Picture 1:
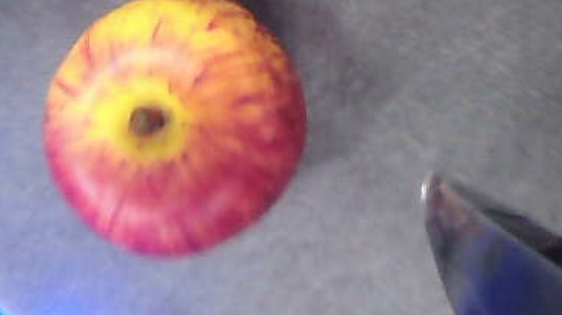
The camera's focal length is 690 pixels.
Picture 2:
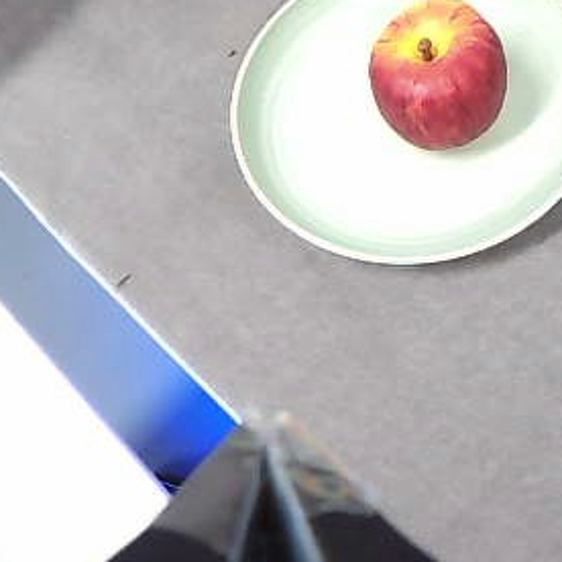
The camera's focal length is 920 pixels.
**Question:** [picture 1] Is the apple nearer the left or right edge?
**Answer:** left

